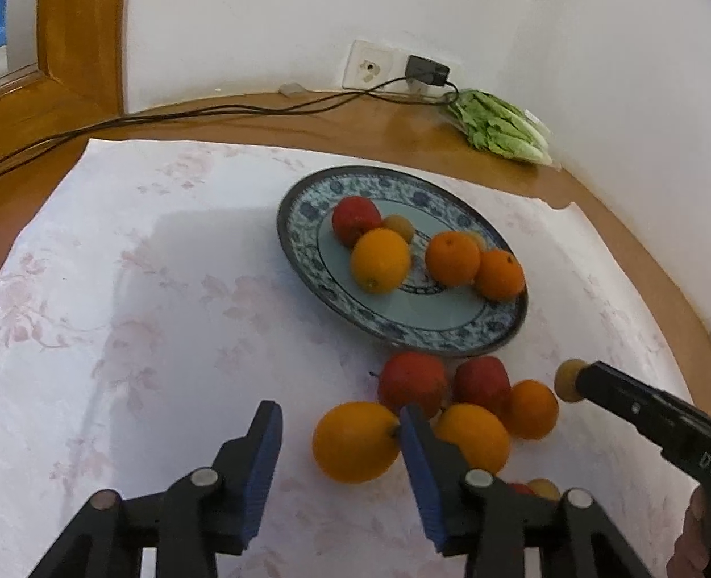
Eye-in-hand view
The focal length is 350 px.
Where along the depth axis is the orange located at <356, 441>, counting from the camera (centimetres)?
11.4 cm.
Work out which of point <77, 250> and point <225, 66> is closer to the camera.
Point <77, 250> is nearer the lens.
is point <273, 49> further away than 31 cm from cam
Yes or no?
yes
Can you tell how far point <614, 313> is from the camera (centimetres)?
Approximately 28.1 cm.
